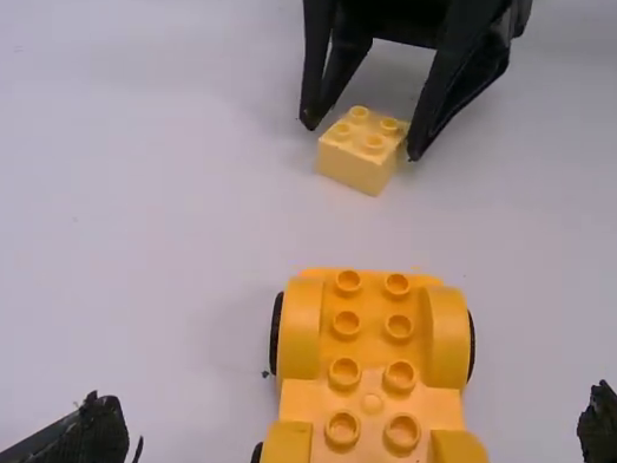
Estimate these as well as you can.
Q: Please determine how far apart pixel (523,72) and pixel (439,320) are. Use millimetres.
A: 237
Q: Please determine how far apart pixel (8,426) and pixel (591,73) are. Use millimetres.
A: 363
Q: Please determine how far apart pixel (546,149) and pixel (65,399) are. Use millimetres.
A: 245
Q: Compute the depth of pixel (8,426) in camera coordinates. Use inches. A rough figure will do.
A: 6
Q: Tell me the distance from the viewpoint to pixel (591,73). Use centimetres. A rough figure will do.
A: 30
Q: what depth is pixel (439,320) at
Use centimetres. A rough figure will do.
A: 13
